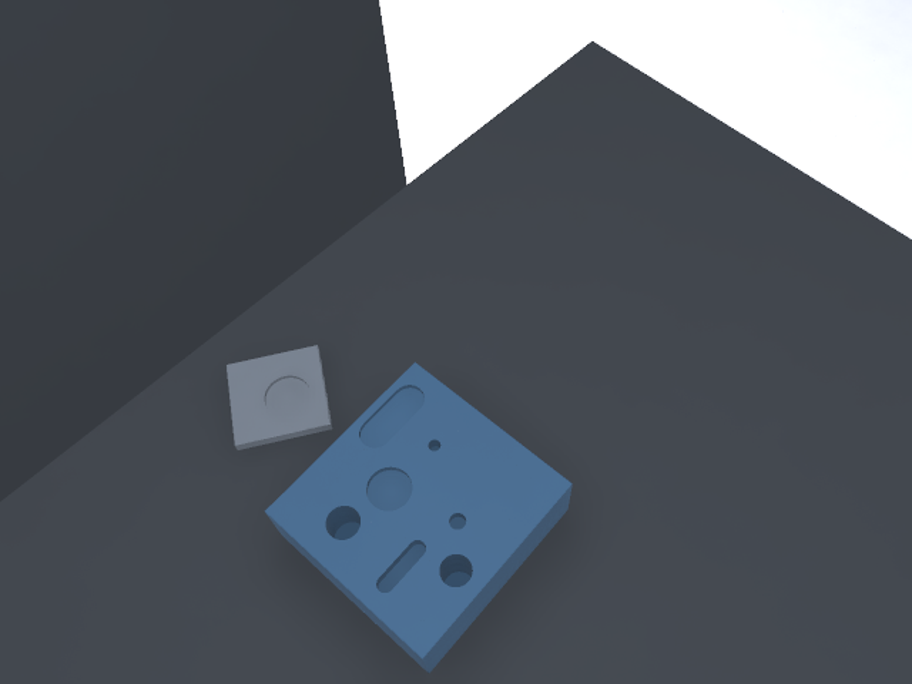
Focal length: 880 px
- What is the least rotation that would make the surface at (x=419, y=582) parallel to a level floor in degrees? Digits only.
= 0
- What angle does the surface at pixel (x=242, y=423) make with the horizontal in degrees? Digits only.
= 0
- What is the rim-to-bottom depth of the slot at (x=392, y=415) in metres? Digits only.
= 0.004
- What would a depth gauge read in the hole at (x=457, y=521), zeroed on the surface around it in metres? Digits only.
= 0.007
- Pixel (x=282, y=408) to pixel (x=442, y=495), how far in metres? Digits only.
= 0.138
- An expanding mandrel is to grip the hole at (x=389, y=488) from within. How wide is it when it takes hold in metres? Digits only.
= 0.026
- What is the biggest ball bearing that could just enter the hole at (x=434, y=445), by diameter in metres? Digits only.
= 0.007
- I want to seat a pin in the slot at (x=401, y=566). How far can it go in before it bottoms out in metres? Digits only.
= 0.008
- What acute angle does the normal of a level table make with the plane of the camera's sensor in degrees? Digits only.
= 60
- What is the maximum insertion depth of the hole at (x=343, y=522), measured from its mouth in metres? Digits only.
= 0.029
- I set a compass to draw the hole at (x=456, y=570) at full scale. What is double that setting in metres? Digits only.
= 0.018
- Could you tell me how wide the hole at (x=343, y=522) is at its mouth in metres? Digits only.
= 0.020
